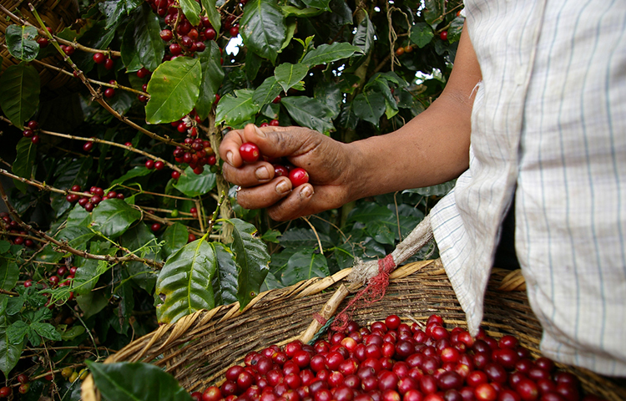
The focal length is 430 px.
The camera sees the thin twig seen at column 98, row 93 at a depth of 44.8 cm.
